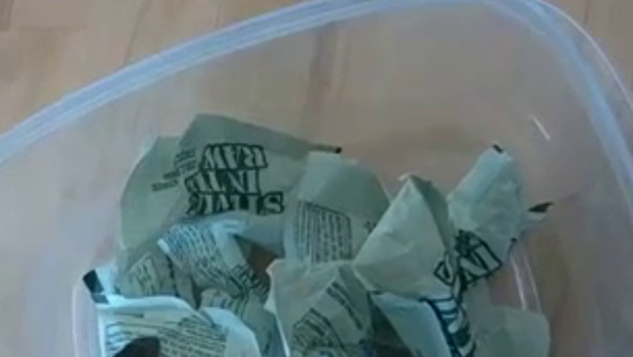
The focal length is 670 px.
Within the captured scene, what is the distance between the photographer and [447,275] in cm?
12.6

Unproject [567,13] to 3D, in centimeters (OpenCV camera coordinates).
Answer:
(5.2, -3.4, 15.8)

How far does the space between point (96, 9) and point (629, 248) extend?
0.153 m

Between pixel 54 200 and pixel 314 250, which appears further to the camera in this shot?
pixel 54 200

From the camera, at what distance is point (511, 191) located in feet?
0.443

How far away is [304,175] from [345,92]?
0.030 m

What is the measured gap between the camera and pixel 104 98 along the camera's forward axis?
19.0cm

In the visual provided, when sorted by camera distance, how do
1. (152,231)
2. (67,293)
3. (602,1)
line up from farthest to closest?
(67,293) > (602,1) > (152,231)

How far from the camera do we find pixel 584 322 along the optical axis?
0.141 m

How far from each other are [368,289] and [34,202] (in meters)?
0.116

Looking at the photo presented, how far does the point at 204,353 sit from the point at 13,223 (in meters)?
0.094

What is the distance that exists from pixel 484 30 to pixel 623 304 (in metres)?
0.066

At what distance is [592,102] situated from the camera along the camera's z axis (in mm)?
152

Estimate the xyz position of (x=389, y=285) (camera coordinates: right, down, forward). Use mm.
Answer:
(12, 19, 121)

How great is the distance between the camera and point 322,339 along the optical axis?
124 mm

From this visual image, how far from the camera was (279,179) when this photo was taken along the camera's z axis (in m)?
0.149

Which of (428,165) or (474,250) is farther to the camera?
(428,165)

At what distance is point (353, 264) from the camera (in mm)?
118

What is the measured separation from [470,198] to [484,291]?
0.065 ft

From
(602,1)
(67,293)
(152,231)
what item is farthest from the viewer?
(67,293)

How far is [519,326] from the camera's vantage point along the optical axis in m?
0.139

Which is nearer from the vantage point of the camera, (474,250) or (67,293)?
(474,250)

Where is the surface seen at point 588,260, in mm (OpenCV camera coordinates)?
(53, 17, 144)
